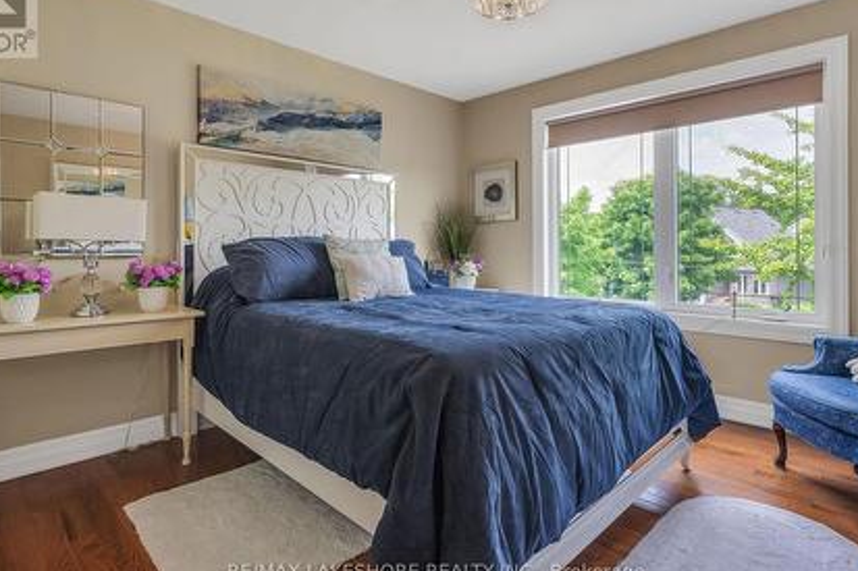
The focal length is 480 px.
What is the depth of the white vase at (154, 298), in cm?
243.4
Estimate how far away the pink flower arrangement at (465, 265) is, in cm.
403.5
